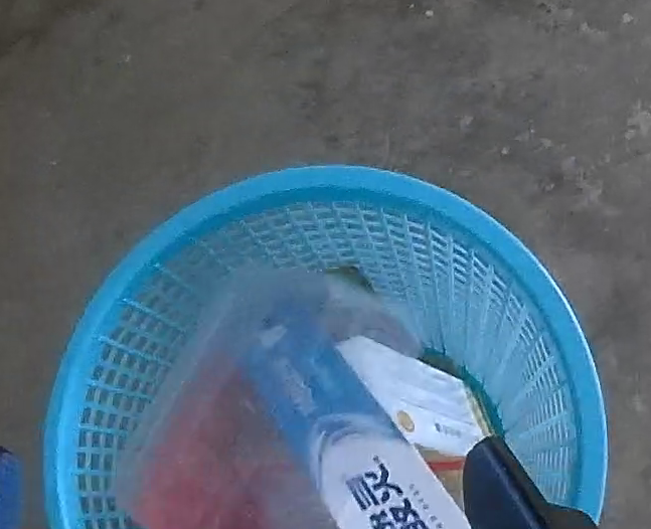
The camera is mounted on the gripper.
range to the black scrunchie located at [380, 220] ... No black scrunchie in this image.
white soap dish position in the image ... Not found.
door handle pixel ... Not found.
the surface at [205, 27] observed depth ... 24.3 in.
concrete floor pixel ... [599, 28]
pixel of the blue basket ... [146, 320]
